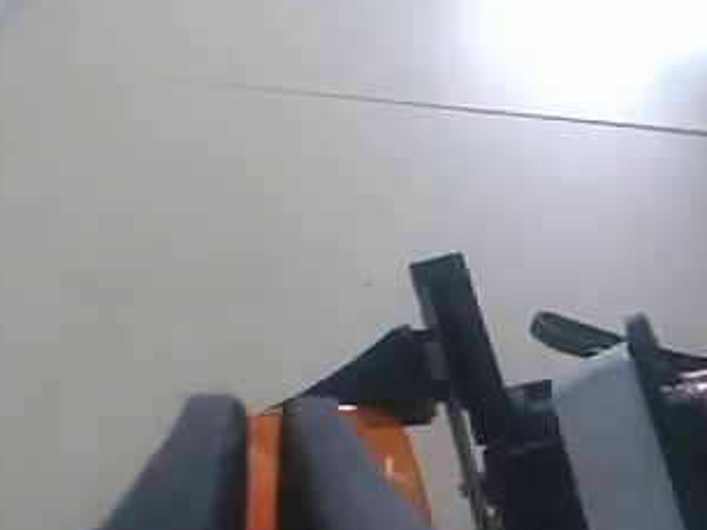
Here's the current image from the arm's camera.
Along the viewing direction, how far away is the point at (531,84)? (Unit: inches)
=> The camera is 33.6 in from the point at (531,84).
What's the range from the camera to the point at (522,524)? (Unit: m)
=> It's 0.359 m away.
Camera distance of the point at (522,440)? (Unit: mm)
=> Maybe 364 mm.
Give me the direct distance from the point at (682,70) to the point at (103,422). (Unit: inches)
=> About 19.5 in, straight-line.
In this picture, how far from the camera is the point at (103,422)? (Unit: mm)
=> The depth is 633 mm.
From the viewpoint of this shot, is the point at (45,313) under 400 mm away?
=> no
